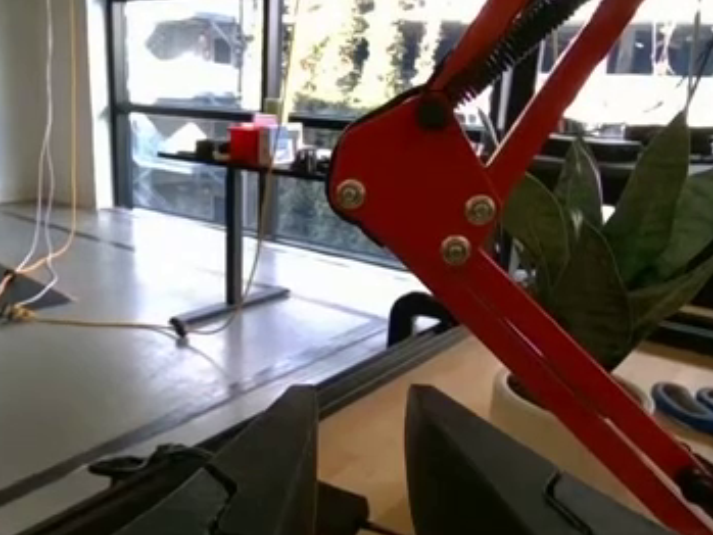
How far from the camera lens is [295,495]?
2.71 inches

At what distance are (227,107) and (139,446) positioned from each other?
278.5cm

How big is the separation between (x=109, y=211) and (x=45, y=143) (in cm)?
64.3

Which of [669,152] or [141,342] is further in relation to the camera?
[141,342]

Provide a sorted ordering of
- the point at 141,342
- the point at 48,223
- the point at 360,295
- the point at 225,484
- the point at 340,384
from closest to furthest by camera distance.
the point at 225,484 < the point at 340,384 < the point at 141,342 < the point at 360,295 < the point at 48,223

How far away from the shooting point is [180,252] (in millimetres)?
3949

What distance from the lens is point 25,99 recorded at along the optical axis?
4448 mm

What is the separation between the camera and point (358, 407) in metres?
0.539

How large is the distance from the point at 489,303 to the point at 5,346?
273.3 centimetres

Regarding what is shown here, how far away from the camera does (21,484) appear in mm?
1675

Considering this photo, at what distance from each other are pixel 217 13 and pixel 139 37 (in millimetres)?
695

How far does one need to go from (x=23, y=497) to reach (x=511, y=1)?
5.968ft

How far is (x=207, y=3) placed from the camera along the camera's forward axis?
4131 mm

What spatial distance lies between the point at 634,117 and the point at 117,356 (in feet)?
6.640

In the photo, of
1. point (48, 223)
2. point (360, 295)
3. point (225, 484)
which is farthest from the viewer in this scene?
point (48, 223)

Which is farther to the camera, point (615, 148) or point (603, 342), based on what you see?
point (615, 148)

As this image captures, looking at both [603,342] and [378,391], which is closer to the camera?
[603,342]

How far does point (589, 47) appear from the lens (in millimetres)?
207

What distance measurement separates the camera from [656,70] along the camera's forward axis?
113.6 centimetres

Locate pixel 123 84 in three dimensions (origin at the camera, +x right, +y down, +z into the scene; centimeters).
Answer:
(-164.3, -128.2, 458.6)

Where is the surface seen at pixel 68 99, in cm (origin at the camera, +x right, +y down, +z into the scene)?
(-201.8, -117.7, 452.1)

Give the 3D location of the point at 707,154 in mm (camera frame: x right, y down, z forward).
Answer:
(562, -180, 1117)

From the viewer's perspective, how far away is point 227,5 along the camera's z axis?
4.059m
